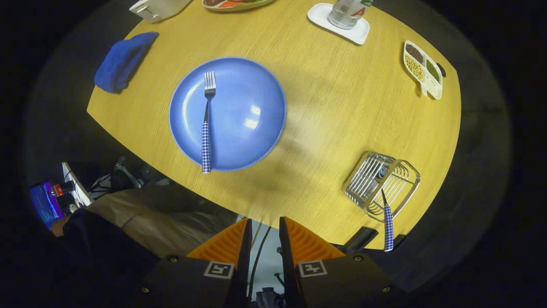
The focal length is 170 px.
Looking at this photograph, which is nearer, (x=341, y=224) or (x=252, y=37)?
(x=252, y=37)

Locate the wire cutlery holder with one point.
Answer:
(381,185)

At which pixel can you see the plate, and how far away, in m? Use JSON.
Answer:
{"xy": [249, 113], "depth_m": 0.269}

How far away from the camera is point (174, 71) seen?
0.259 meters

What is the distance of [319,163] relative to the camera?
0.286 metres

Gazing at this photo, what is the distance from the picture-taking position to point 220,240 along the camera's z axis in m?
0.099

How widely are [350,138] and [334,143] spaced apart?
0.112 ft

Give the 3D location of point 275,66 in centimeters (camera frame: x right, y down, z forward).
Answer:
(0.4, -18.1, 26.0)

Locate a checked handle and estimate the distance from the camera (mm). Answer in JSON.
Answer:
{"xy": [387, 227], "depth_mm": 185}

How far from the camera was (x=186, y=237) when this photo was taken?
0.903ft

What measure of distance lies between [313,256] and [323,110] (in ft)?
0.842

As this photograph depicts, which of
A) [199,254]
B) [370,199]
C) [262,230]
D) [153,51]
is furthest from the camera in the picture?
[262,230]

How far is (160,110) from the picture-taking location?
0.891 ft

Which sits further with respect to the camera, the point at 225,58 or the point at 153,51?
the point at 153,51

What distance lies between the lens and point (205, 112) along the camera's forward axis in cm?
25.4

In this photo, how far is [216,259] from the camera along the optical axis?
0.074 m

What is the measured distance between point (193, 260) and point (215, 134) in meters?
0.240

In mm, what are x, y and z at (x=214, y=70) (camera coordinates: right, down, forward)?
(-100, -166, 241)

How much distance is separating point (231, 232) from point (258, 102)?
22.7 cm

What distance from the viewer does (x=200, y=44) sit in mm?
250

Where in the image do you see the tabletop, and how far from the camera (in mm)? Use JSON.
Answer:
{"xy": [324, 118], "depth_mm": 274}
